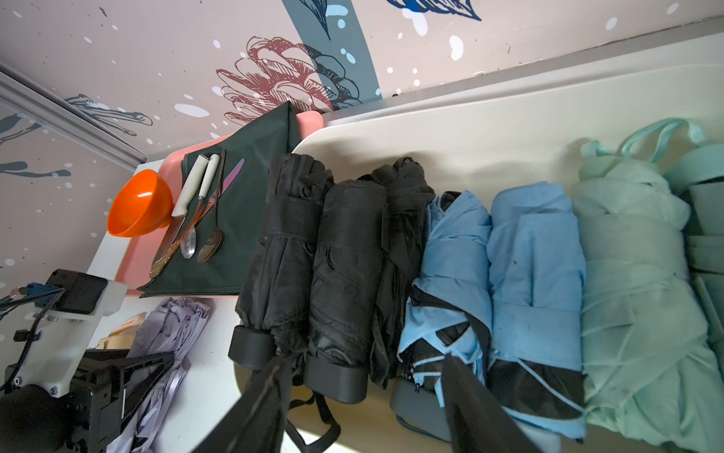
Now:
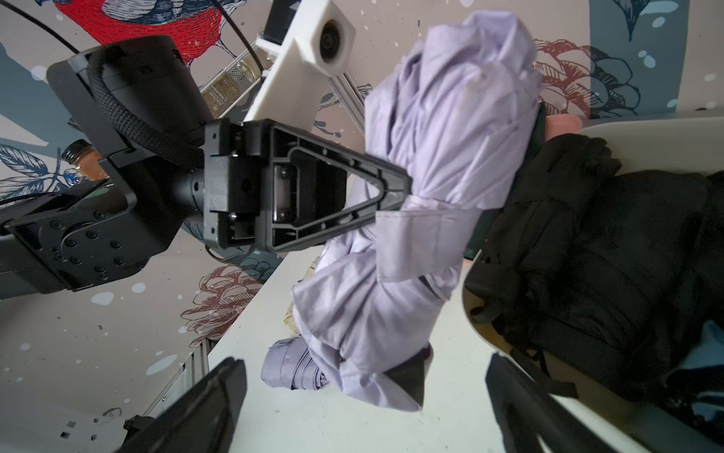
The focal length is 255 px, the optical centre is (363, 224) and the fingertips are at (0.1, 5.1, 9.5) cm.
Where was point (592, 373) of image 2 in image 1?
[345, 400]
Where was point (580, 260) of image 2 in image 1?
[316, 288]
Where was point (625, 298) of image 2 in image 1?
[349, 314]
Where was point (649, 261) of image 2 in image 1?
[357, 272]
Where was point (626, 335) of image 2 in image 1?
[360, 347]
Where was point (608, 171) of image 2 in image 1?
[320, 186]
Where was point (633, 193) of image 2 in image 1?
[338, 209]
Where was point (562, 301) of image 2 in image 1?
[312, 336]
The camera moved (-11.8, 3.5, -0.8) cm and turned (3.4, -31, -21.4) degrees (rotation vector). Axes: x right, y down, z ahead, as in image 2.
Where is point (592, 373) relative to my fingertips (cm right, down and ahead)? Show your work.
Match in image 1: (345, 400)
Lens distortion: small
With the camera's turn undone = (345, 400) rotated by (-3.4, 31, 21.4) degrees = (414, 437)
Disparity in x = 414 - 592 = -178 px
Pixels from centre = 414 - 363 = 51 px
Depth = (focal length * move right - pixels from centre * move ahead) / disparity = (255 * (-11.8) - 51 * (-0.8)) / (-178) = (-3009 - (-40.8)) / (-178) = -2968.2 / (-178) = 16.7 cm
Right of the camera ~ 15.1 cm
Down from the camera ~ 9.2 cm
Offset = (right, down, depth) - fingertips = (15.1, 9.2, 16.7) - (0.1, 5.1, 9.5) = (15.0, 4.1, 7.2) cm
If I closed now, would that point be between the fingertips? no
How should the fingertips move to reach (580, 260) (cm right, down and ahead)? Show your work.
Match in image 1: (316, 288)
Lens distortion: small
With the camera's turn undone = (316, 288) rotated by (-3.4, 31, 21.4) degrees = (431, 310)
Disparity in x = 431 - 580 = -149 px
Pixels from centre = 431 - 363 = 68 px
Depth = (focal length * move right - pixels from centre * move ahead) / disparity = (255 * (-11.8) - 68 * (-0.8)) / (-149) = (-3009 - (-54.4)) / (-149) = -2954.6 / (-149) = 19.8 cm
Right of the camera ~ 17.0 cm
Down from the camera ~ 2.7 cm
Offset = (right, down, depth) - fingertips = (17.0, 2.7, 19.8) - (0.1, 5.1, 9.5) = (16.9, -2.4, 10.3) cm
If I closed now, would that point be between the fingertips? no
